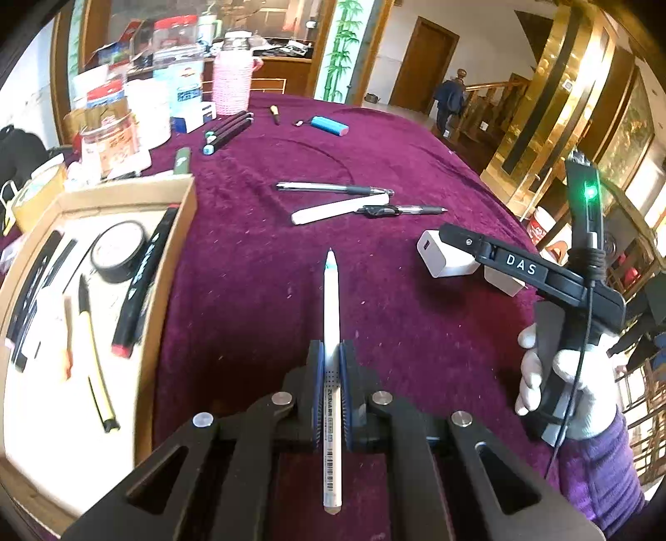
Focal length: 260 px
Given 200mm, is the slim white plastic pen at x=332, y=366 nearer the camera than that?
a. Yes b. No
a
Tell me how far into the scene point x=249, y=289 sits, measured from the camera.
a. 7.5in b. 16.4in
a
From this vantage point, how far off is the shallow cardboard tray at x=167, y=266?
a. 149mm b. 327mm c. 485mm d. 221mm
a
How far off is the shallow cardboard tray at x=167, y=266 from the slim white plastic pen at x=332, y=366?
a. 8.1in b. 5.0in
b
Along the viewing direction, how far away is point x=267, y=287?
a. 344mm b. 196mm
b
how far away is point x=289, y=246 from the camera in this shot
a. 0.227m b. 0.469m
a
